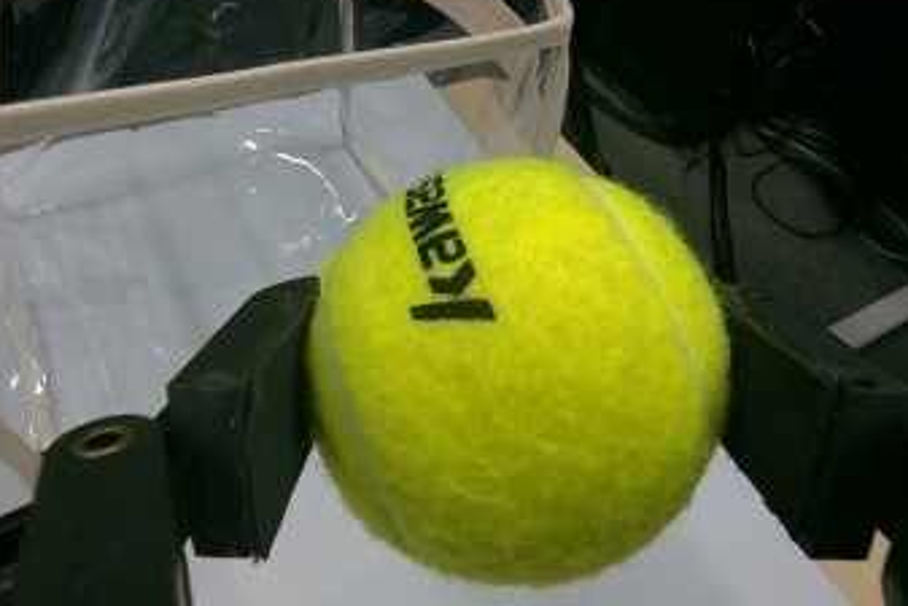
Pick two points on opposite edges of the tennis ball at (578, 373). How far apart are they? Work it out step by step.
Real size ≈ 5.7 cm
Endpoints: (313, 373), (726, 373)
Size in pixels = 726 − 313 = 413 px
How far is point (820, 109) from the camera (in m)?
1.755
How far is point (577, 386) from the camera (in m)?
0.069
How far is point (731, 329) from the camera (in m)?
0.087
